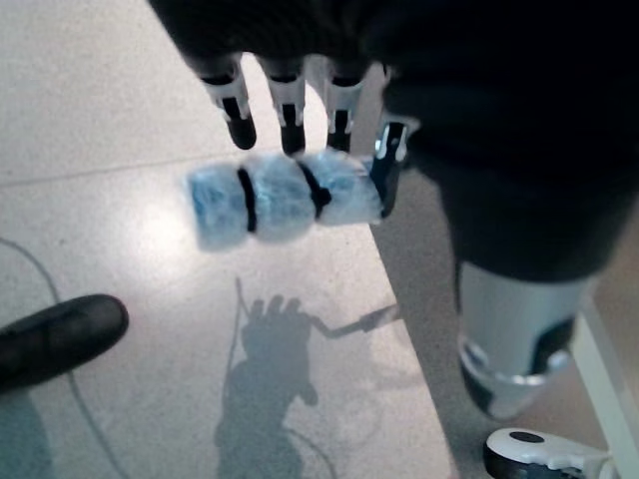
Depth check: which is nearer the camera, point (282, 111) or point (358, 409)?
point (282, 111)

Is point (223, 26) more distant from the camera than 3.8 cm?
yes

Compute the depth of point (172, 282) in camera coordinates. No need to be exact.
about 39 cm

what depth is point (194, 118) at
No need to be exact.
about 45 cm

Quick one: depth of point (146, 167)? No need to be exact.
about 42 cm

